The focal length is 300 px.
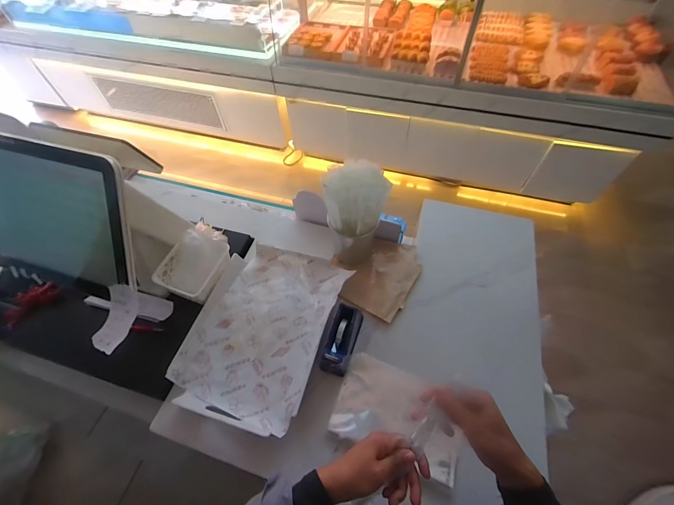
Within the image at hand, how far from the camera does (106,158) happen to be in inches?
16.00

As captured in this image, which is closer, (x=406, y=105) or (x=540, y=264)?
(x=406, y=105)

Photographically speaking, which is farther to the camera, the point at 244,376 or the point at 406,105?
the point at 406,105

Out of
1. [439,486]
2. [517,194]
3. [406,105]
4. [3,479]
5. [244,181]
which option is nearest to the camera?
[439,486]

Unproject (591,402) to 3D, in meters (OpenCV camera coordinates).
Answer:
(1.180, 0.696, 1.394)

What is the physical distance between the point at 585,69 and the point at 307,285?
2.084 metres

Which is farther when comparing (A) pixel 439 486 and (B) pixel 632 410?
(B) pixel 632 410

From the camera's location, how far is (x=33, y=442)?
50.53 inches

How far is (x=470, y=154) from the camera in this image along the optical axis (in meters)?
1.961

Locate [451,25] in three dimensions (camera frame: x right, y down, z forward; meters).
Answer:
(0.745, -1.483, 1.956)

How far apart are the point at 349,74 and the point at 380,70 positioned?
0.572 feet

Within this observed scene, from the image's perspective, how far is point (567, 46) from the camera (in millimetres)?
1693

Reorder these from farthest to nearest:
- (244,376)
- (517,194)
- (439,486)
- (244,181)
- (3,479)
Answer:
(244,181)
(517,194)
(3,479)
(244,376)
(439,486)

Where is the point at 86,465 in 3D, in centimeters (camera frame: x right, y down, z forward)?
(-113.1, 96.2, 135.3)

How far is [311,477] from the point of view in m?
0.382

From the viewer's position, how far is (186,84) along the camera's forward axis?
7.117 feet

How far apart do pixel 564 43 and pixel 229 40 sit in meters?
1.965

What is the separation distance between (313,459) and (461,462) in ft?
0.875

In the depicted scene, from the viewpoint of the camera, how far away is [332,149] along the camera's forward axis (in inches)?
86.08

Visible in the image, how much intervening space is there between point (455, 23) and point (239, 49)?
1373 mm

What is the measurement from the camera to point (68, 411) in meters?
1.358

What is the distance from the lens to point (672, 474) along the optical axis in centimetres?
121.7

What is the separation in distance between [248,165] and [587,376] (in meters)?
2.618
